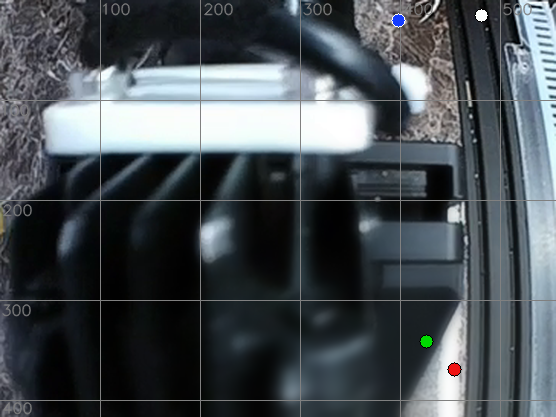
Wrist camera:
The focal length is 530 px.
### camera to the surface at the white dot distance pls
51.3 centimeters

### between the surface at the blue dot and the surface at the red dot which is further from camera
The surface at the blue dot

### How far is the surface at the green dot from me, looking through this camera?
11.8 centimeters

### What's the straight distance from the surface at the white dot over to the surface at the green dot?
49.7 centimeters

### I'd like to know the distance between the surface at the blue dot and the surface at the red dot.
34.4 centimeters

